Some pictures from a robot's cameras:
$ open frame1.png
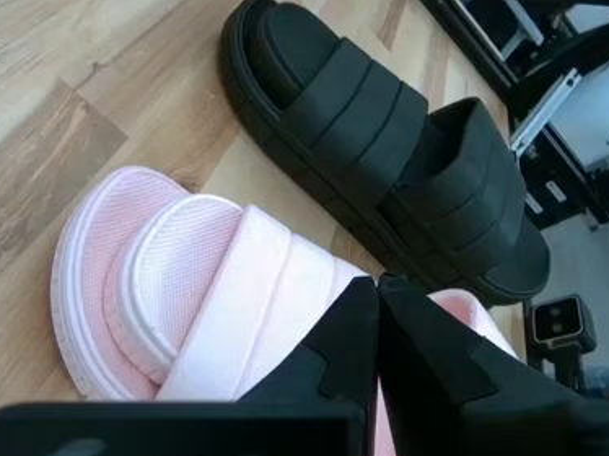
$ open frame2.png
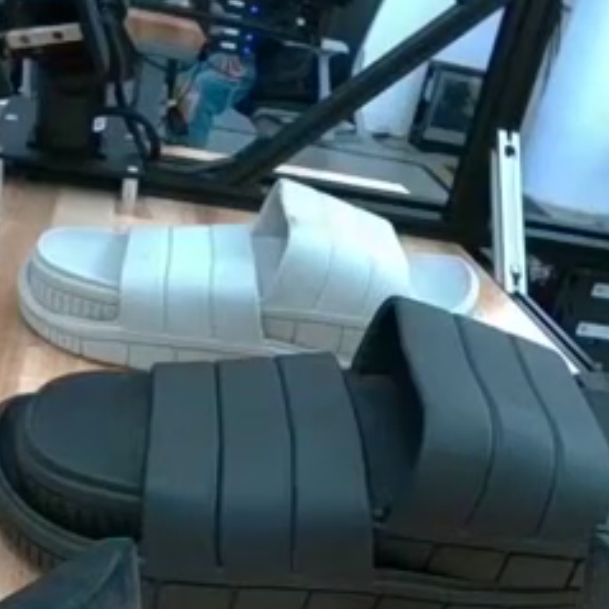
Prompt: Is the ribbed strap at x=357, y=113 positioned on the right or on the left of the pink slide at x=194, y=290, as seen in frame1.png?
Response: Right.

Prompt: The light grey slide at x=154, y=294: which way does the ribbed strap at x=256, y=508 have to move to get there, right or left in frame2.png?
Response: Left.

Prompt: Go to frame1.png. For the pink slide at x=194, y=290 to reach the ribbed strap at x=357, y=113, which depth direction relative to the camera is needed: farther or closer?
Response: Farther.

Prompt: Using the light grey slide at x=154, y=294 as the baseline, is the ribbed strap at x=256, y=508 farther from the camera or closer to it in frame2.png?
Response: Closer.

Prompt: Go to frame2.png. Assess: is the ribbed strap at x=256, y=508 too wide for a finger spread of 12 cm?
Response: No.

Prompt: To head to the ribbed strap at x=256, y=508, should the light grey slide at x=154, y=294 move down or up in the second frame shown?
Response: Down.

